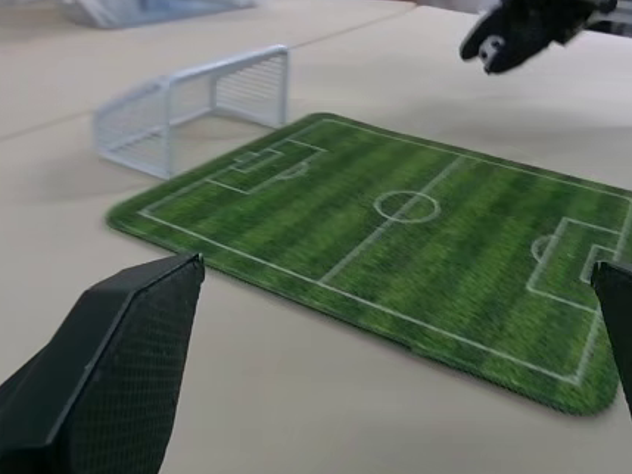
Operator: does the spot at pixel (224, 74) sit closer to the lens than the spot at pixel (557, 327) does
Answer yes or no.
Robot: No
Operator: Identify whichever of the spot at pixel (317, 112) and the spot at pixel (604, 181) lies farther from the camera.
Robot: The spot at pixel (317, 112)
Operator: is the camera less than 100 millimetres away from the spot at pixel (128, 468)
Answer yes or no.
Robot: Yes
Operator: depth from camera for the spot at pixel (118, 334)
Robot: Approx. 71 millimetres
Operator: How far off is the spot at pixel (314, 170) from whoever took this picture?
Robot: Approx. 339 millimetres
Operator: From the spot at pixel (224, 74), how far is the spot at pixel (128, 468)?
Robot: Approx. 313 millimetres
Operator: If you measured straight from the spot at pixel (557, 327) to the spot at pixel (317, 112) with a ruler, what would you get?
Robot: Approx. 263 millimetres
